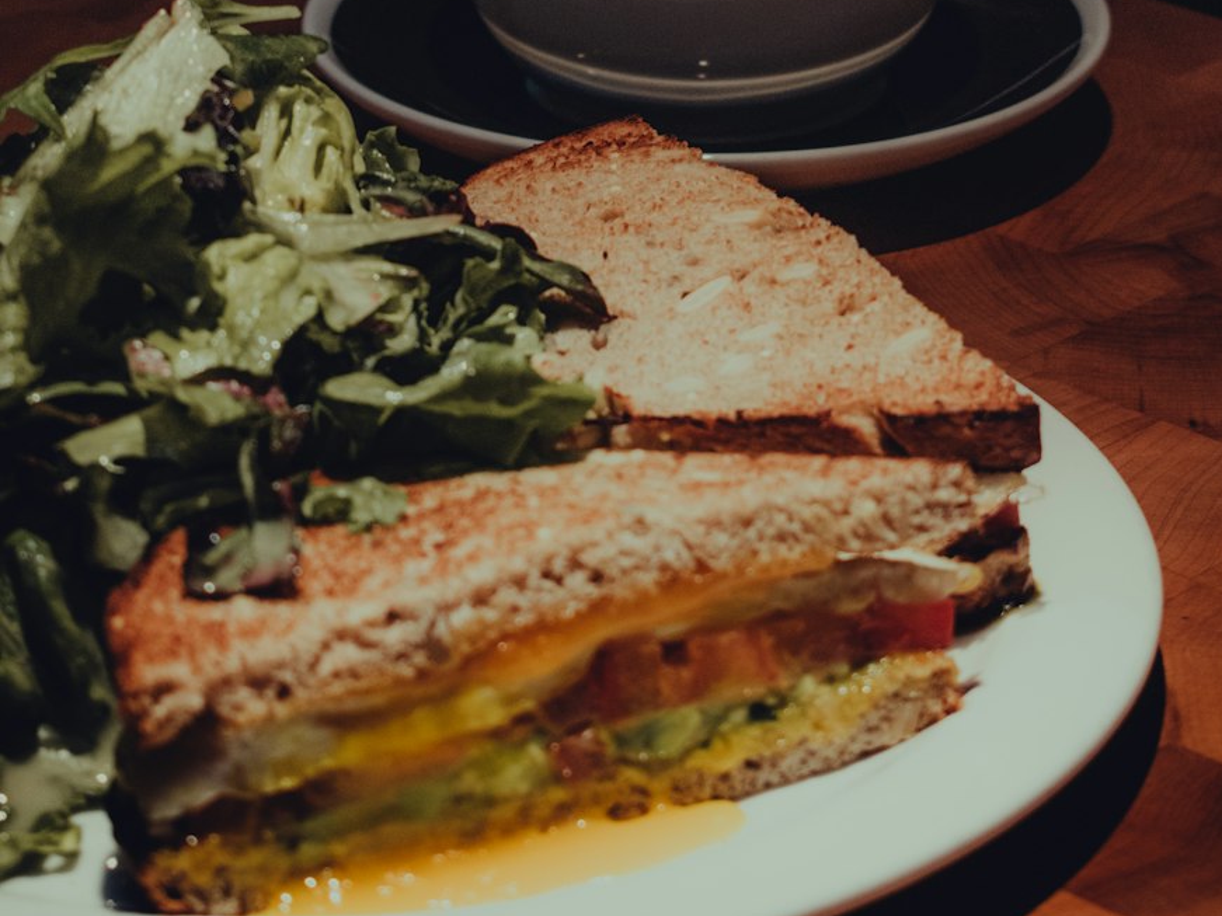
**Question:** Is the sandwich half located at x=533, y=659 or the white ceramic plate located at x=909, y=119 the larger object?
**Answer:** I'd go with the white ceramic plate.

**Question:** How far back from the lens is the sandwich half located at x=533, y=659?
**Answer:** Estimated at 47.4 cm.

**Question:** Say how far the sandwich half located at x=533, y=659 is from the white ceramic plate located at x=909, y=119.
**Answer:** I'd say 19.5 cm.

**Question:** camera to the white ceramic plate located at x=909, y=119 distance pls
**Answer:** Approximately 64.5 cm.

